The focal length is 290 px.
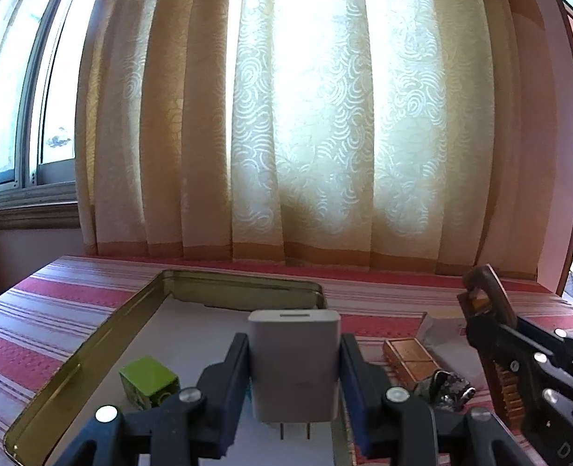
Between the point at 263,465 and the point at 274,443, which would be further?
the point at 274,443

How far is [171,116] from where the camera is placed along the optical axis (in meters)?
0.436

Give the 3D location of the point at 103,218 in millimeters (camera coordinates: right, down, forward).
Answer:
(-361, -40, 483)

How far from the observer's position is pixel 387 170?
1.624 feet

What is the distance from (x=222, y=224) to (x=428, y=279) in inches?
15.95

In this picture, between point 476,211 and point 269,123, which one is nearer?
point 269,123

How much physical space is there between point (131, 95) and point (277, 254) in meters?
0.398

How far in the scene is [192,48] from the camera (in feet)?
1.276

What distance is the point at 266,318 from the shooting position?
106 millimetres

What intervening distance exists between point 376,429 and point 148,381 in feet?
0.546

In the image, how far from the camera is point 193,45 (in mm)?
388

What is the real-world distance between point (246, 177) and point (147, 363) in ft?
1.108

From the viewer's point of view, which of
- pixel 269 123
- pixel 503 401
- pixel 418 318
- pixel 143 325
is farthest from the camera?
pixel 269 123

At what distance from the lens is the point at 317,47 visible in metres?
0.428

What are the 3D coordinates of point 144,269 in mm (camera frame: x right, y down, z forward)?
(-251, 58, 456)

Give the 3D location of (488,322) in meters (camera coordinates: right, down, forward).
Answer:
(0.101, 0.041, 0.111)

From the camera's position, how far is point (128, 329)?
0.792 feet

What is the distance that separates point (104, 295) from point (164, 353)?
7.30 inches

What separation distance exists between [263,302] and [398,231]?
0.311 meters

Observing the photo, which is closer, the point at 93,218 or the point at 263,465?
the point at 263,465

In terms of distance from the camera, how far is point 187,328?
28.6cm

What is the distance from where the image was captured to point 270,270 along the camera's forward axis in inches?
19.43

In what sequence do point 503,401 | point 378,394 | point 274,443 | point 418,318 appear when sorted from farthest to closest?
point 418,318, point 274,443, point 503,401, point 378,394
